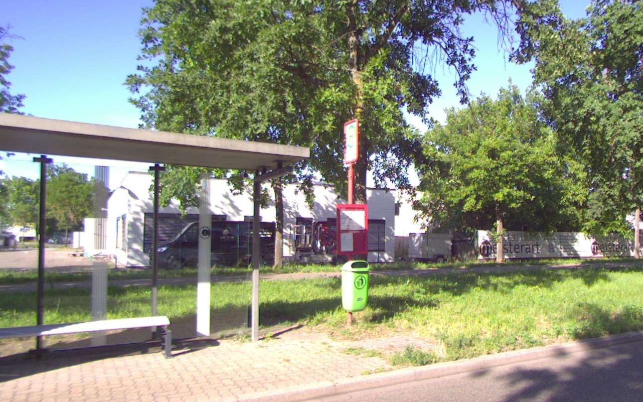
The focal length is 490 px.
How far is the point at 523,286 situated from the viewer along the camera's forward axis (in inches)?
465

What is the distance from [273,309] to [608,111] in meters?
10.4

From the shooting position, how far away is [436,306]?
8977 millimetres

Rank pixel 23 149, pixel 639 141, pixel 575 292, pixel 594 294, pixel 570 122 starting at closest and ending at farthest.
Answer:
pixel 23 149, pixel 594 294, pixel 575 292, pixel 570 122, pixel 639 141

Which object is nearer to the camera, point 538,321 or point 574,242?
point 538,321

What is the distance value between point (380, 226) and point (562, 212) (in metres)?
11.3

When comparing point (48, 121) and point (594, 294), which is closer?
point (48, 121)

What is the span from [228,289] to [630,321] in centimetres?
844

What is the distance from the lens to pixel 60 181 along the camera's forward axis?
183 ft

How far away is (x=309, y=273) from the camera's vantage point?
14.5m

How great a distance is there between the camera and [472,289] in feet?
38.4

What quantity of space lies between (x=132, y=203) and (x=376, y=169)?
1688 centimetres

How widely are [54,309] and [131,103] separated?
349 centimetres

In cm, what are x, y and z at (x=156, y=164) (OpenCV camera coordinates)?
(-214, -45, 663)

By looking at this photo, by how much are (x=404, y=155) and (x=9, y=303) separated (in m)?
8.44

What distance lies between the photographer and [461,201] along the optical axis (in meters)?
28.7

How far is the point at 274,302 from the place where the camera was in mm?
9456

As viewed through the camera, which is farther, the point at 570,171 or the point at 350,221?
the point at 570,171

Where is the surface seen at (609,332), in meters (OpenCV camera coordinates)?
(4.41, 1.92, 7.09)

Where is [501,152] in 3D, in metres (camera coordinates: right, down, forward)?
(8.64, -2.22, 23.02)

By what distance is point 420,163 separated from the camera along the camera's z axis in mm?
11060

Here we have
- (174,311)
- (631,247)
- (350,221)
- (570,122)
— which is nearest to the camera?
(350,221)

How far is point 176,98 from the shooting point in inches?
342
